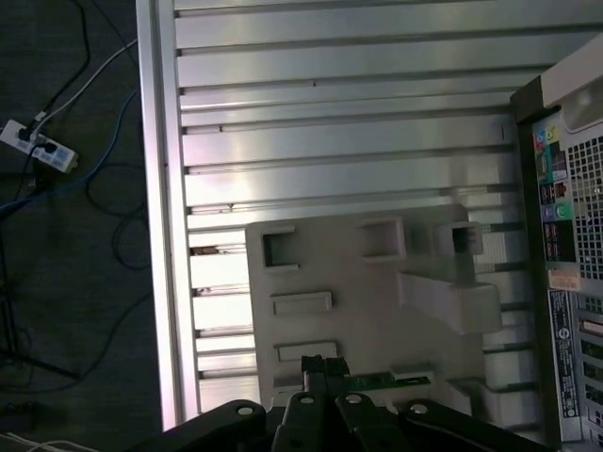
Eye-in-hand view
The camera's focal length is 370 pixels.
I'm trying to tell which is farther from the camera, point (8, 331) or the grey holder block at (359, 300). point (8, 331)
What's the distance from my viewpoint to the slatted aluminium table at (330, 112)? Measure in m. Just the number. 0.369
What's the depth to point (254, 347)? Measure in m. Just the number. 0.357
